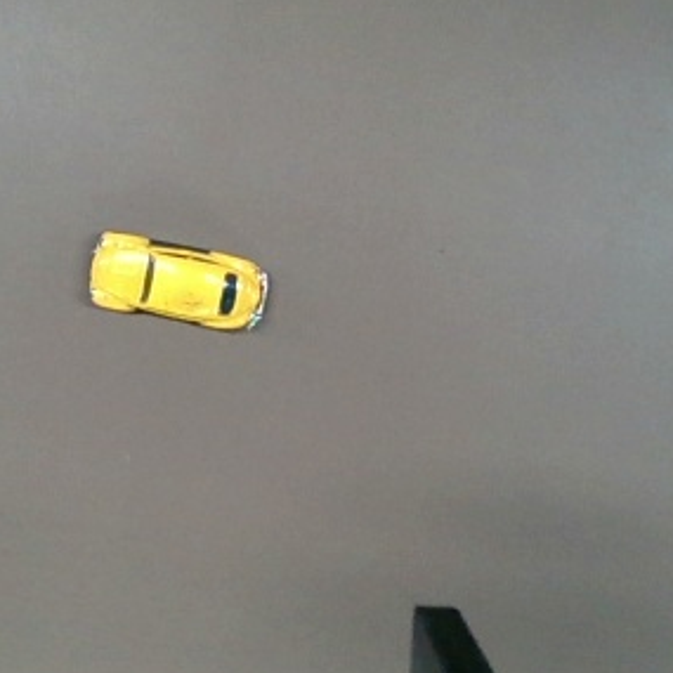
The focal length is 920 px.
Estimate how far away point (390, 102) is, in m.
0.572
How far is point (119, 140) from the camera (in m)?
0.579
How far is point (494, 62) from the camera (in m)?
0.568
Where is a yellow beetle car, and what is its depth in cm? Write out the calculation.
Location: (140, 275)
Edge pixels: (93, 266), (265, 298)
Span in pixels = sqrt((265 - 93)^2 + (298 - 266)^2) = 175 px
Real span ≈ 10.7 cm
Depth = focal length * real span / span in pixels = 920 * 10.7 / 175 = 56.3 cm
